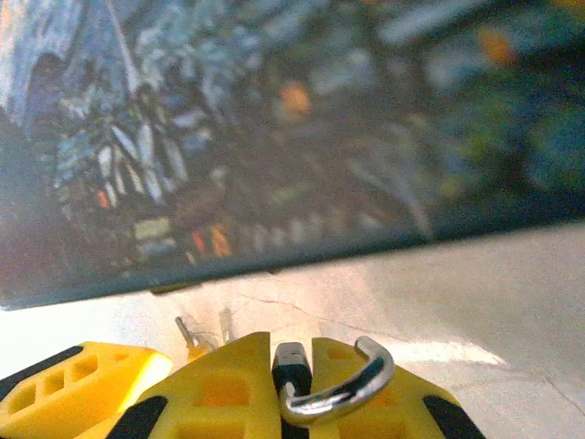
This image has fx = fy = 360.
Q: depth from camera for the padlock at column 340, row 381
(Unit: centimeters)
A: That's 6.8 centimeters.
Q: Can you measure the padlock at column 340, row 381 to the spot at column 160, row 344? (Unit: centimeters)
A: I'd say 15.4 centimeters.
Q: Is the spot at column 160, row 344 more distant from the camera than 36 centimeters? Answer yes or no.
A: No
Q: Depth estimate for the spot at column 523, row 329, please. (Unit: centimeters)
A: Roughly 9.0 centimeters.
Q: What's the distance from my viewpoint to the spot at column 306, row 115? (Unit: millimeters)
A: About 115 millimeters.
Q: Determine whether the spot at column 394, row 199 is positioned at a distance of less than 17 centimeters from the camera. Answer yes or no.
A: Yes
